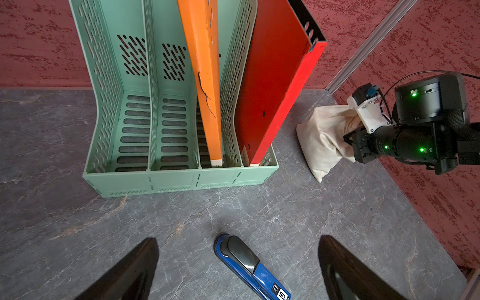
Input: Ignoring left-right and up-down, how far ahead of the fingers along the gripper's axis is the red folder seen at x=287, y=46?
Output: about 14.1 cm
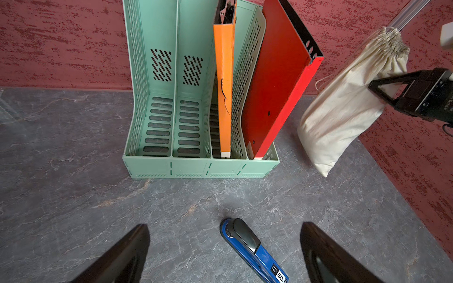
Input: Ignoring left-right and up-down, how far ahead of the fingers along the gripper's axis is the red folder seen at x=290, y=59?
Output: about 17.2 cm
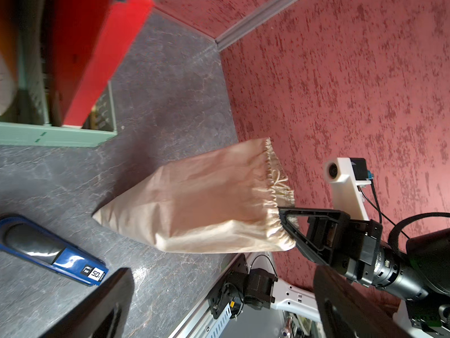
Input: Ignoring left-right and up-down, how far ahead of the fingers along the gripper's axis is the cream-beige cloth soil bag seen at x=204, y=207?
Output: about 16.0 cm
